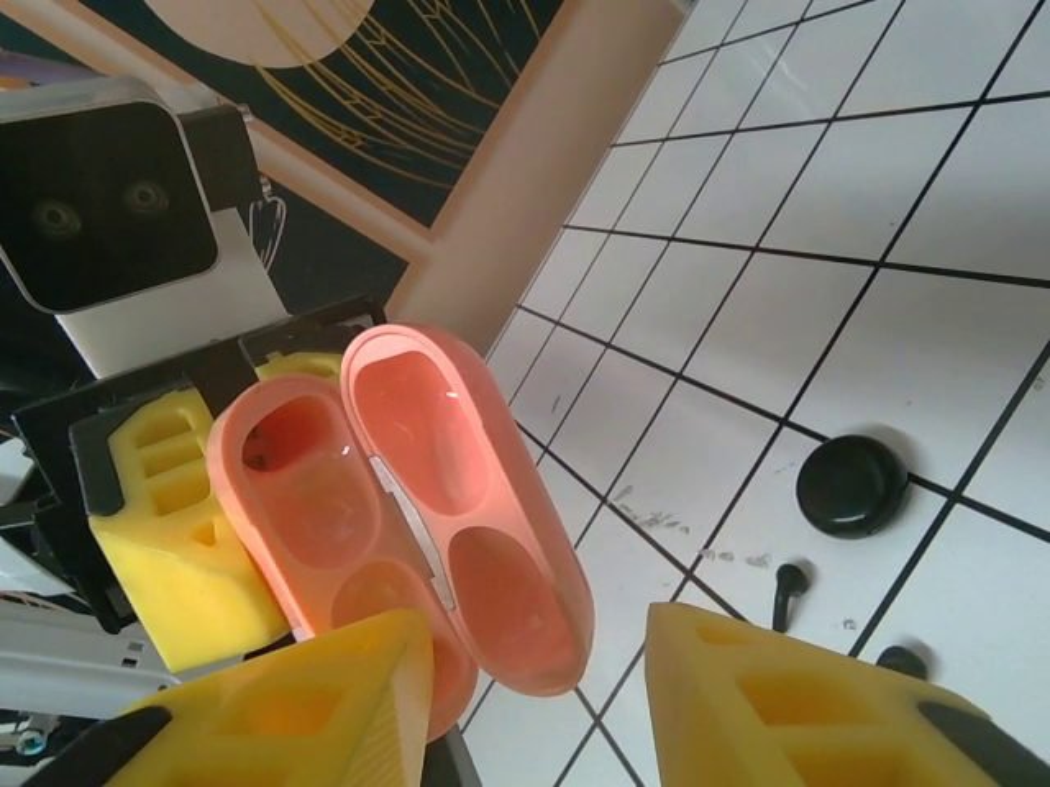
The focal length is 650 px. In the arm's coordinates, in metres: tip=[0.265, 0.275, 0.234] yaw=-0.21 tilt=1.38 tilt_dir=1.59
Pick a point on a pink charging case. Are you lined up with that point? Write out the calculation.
Pink charging case: at (378, 495)
Going straight down, the gripper lands at: (539, 639)
Gap right in the image ≈ -0.009 m
Gap up in the image ≈ 0.020 m
Image right, in the arm's axes = (cos(yaw), sin(yaw)) = (cos(-0.21), sin(-0.21)) = (0.978, -0.208)
Image up, in the arm's axes = (-sin(yaw), cos(yaw)) = (0.208, 0.978)
Move = gap right × image right + gap up × image up = -0.009 × (0.978, -0.208) + 0.020 × (0.208, 0.978) = (-0.005, 0.021) m
Goal = tip + move = (0.265, 0.275) + (-0.005, 0.021) = (0.260, 0.296) m
Distance to move = √((-0.005)² + 0.021²) = 0.022 m
Lined up (within 0.02 m)? 0.022 ≥ 0.02, so no
